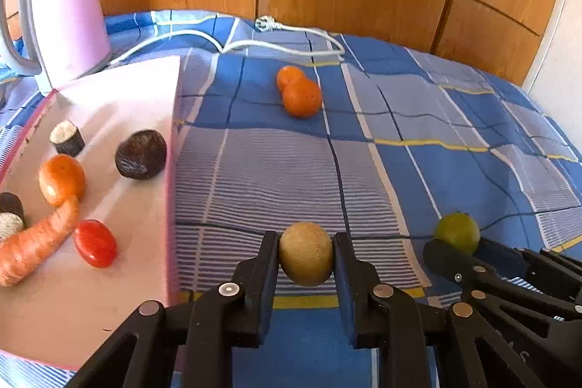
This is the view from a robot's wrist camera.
width of the orange fruit at pixel (302, 99) - 1.5 in
closest between the orange fruit at pixel (302, 99) and the green fruit at pixel (456, 230) - the green fruit
camera proximity the cloth vs the yellow fruit at pixel (305, 249) - the yellow fruit
